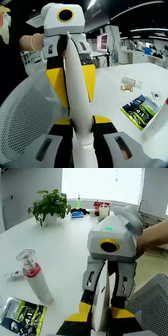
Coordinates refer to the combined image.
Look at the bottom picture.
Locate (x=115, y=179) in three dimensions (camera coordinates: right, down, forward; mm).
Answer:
(596, -1581, 1692)

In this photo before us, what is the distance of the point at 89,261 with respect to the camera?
186mm

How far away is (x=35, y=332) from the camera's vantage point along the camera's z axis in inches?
7.09

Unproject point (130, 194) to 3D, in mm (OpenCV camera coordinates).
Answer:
(938, -1282, 1774)

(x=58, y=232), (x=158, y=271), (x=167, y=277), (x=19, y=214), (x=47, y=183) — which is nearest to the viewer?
(x=167, y=277)

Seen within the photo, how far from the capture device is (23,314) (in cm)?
21.8

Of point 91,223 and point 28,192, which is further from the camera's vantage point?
point 28,192

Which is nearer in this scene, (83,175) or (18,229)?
(18,229)

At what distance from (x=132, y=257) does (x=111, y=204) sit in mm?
2161

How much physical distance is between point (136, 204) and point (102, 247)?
2278 millimetres

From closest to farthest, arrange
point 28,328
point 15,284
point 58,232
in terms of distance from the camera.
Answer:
1. point 28,328
2. point 15,284
3. point 58,232

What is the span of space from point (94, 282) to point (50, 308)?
0.182 metres

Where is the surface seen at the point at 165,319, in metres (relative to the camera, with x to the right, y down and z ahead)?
(0.145, 0.120, 0.106)

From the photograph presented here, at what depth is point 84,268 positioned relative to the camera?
398mm

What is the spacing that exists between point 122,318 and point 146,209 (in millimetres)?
2326

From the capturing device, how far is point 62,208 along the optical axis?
790 millimetres

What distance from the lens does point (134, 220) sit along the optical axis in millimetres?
128

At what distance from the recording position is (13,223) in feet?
9.022

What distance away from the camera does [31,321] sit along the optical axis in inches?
8.02

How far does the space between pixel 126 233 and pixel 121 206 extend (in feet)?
7.167

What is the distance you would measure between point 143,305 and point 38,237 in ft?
2.302

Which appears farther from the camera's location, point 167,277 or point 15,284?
point 15,284

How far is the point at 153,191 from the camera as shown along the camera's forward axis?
1.501 meters
